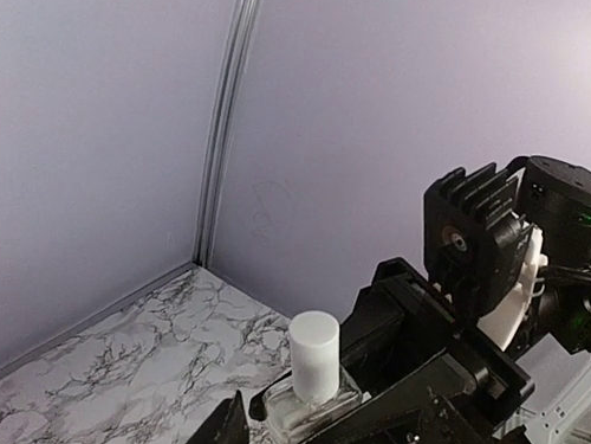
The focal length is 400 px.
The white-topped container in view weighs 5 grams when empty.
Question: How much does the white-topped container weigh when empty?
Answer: 5 grams

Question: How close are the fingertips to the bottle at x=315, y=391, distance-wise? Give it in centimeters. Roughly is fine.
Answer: 4 cm

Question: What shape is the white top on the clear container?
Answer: A cylinder

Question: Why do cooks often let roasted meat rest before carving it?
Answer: Resting helps the meat keep more of its juices when it is cut.

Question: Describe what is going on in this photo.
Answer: A black robotic gripper is at a small clear container with a tall white top, above a white surface with dark marble-like veins. Another black robotic arm part with a ridged module is on the right. Plain pale panels meet at a metal corner post behind them.

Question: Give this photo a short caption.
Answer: Robot gripper at a small white-topped container

